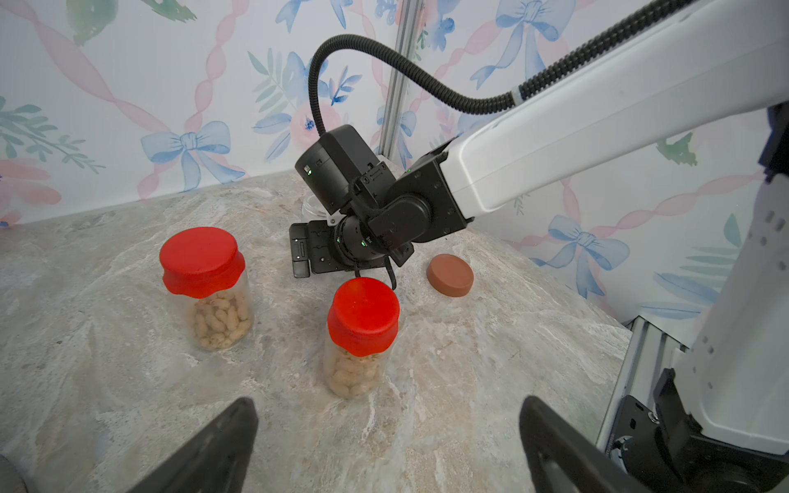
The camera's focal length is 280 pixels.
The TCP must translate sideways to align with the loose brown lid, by 10.7 cm to the right.
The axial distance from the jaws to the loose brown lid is 34.6 cm.
